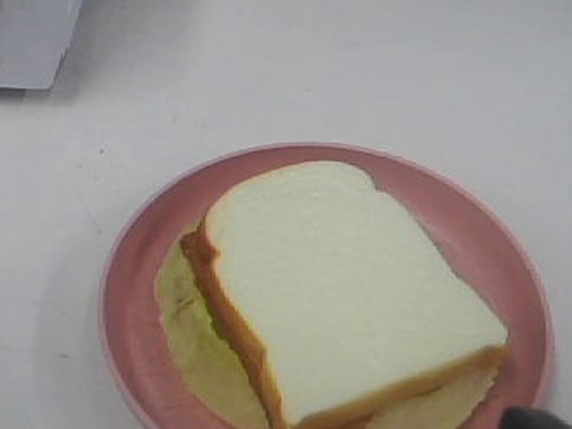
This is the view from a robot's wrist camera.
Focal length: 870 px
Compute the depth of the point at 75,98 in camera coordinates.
Somewhere near 536 mm.
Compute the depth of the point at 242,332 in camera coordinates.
Somewhere near 369 mm.
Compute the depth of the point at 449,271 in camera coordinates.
Somewhere near 393 mm.
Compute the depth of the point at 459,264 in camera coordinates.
Somewhere near 447 mm.
